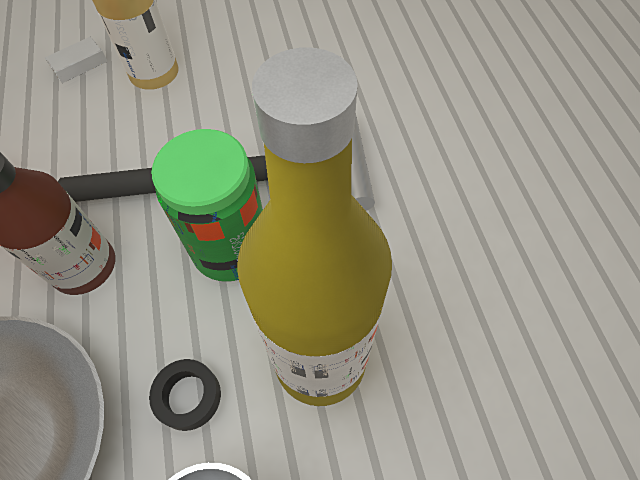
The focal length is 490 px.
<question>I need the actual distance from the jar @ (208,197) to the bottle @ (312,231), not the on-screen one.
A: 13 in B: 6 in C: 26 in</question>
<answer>B: 6 in</answer>
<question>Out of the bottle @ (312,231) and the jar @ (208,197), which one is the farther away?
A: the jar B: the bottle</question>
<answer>A: the jar</answer>
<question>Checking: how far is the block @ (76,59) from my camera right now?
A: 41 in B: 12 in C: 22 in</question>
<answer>C: 22 in</answer>
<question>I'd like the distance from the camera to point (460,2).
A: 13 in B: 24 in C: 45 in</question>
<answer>B: 24 in</answer>
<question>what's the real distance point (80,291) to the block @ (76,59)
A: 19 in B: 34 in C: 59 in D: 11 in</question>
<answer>D: 11 in</answer>
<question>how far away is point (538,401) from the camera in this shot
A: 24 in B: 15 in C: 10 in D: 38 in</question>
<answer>B: 15 in</answer>
